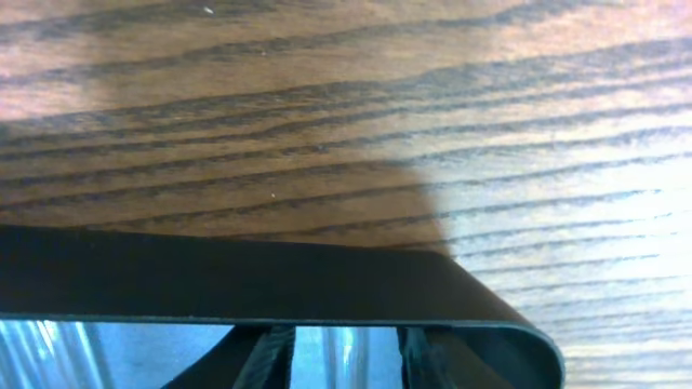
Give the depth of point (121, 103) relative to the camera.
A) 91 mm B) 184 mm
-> A
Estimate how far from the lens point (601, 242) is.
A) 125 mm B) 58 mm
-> A
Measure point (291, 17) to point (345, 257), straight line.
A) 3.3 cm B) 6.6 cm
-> B
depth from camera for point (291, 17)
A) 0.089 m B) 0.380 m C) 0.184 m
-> A
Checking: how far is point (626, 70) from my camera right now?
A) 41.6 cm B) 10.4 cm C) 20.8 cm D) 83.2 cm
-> B
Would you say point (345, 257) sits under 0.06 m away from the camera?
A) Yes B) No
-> B
